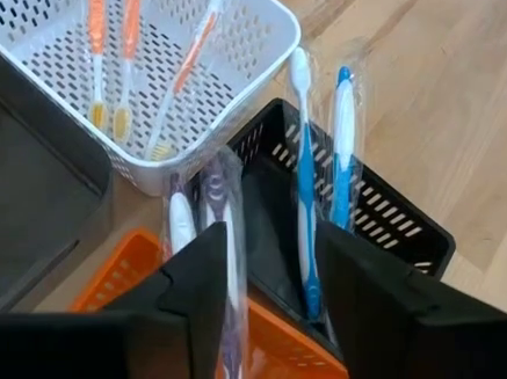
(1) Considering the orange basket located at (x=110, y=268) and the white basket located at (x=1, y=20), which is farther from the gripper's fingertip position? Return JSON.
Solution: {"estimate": "white basket"}
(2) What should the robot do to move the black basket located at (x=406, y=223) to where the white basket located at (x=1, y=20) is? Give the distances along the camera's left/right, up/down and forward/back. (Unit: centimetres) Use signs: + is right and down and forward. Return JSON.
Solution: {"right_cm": -28.9, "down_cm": -14.7, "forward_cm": 1.9}
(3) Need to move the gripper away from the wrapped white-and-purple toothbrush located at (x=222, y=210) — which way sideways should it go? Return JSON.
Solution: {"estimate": "right"}
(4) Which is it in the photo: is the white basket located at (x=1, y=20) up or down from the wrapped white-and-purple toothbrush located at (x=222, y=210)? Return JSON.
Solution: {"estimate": "up"}
